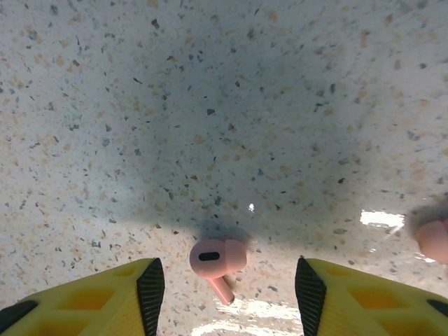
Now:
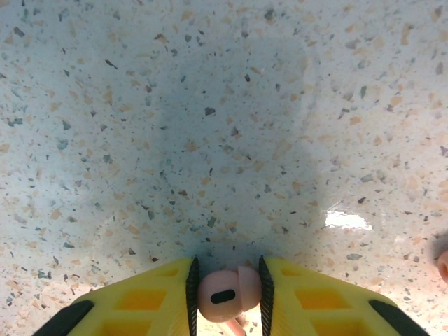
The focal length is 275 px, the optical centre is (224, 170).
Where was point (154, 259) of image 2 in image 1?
[175, 232]
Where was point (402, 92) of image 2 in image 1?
[367, 87]
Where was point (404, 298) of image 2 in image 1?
[391, 270]
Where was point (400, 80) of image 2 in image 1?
[363, 76]
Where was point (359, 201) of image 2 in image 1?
[339, 182]
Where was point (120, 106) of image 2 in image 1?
[144, 111]
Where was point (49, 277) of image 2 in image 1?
[99, 246]
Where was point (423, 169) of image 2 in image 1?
[394, 151]
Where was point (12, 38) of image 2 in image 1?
[72, 67]
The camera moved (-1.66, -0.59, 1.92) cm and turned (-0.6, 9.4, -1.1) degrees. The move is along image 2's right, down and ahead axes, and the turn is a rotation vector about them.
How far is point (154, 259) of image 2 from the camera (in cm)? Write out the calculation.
In image 1: (175, 232)
Lens distortion: small
Without the rotation = (175, 232) rotated by (0.6, -9.4, 1.1) degrees = (126, 230)
Parallax in y = 230 − 259 = -29 px
Pixels from centre = 230 − 170 = 60 px
Depth = (focal length × move down − pixels from centre × move ahead) / parallax = (275 × (-0.59) − 60 × 1.92) / (-29) = (-162.25 − 115.2) / (-29) = -277.45 / (-29) = 9.6 cm
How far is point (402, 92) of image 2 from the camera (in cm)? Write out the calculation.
In image 1: (367, 87)
Lens distortion: small
Without the rotation = (367, 87) rotated by (0.6, -9.4, 1.1) degrees = (316, 92)
Parallax in x = 316 − 402 = -86 px
Pixels from centre = 316 − 224 = 92 px
Depth = (focal length × move right − pixels from centre × move ahead) / parallax = (275 × (-1.66) − 92 × 1.92) / (-86) = (-456.5 − 176.64) / (-86) = -633.14 / (-86) = 7.4 cm
